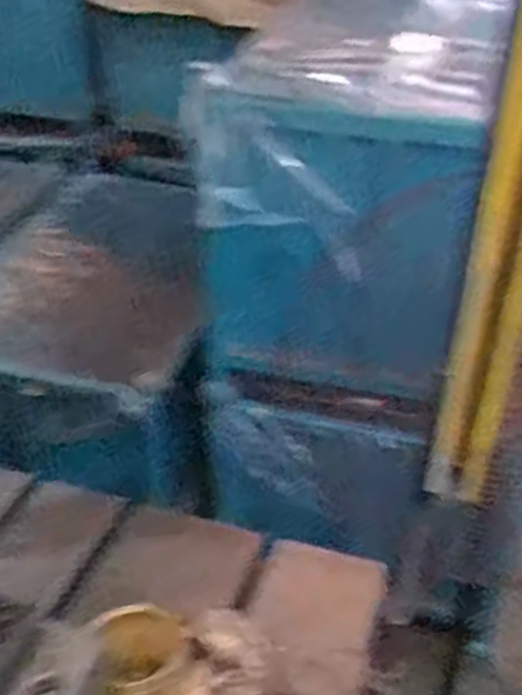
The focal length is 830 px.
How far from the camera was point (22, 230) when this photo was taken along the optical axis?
274.1 cm

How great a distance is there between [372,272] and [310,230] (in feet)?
0.52

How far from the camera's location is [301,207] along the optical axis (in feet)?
5.35

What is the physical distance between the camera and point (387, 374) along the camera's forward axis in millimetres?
1731

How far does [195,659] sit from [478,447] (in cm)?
34.3

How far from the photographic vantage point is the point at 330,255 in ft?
5.48

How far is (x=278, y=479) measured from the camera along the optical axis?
210.8 cm

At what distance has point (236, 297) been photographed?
6.302ft

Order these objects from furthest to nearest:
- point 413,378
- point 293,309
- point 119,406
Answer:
point 119,406 → point 293,309 → point 413,378

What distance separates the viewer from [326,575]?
84.9 cm

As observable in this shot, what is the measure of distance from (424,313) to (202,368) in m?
0.69

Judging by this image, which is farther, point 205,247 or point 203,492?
point 203,492

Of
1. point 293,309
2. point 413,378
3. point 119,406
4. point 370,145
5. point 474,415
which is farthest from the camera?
point 119,406

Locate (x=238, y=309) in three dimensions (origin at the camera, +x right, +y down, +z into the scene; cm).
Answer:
(-5.2, -8.4, 194.4)

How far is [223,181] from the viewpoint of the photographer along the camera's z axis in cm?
173.0

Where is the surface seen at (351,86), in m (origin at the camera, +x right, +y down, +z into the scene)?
(0.183, -0.521, 1.750)

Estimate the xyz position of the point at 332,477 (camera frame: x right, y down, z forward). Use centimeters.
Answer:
(17.5, 32.0, 200.1)

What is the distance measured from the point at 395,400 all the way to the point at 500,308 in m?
1.06

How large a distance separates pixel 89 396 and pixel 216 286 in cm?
53.0

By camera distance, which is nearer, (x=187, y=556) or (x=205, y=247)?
(x=187, y=556)

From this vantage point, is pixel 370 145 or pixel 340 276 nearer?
pixel 370 145

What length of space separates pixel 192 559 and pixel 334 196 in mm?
911

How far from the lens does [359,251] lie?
1.61 meters
